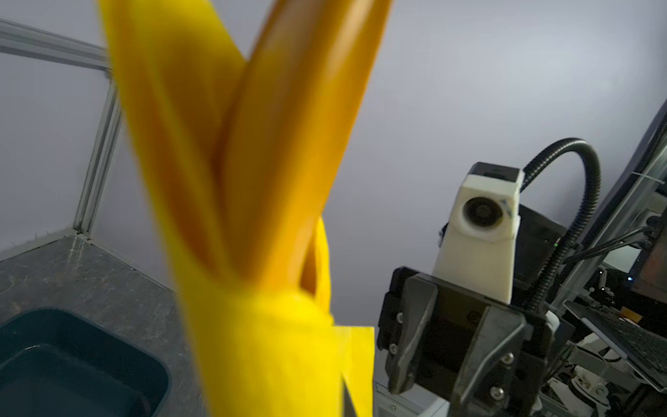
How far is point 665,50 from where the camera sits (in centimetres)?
63.4

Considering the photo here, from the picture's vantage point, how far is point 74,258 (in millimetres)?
652

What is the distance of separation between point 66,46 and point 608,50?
38.10 inches

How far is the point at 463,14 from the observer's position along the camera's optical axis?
0.639 metres

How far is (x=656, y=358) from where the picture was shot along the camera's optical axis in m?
0.632

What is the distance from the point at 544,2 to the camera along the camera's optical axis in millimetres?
628

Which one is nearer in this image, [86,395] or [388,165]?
[86,395]

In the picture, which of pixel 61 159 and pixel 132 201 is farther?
pixel 132 201

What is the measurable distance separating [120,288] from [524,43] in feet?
3.004

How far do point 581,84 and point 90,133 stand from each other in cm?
100.5

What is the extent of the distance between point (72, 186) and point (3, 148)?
0.203 m

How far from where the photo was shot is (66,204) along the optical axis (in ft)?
2.322

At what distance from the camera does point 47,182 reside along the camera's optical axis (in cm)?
62.7

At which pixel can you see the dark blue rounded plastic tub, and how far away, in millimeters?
[51,379], 441 millimeters

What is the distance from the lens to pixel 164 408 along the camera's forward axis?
0.489 meters

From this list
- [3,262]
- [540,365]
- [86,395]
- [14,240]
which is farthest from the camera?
[14,240]

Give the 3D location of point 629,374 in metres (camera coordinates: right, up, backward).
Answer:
(0.594, -0.313, -0.751)

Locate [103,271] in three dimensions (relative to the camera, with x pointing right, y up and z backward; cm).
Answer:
(-49.9, -12.9, -66.4)
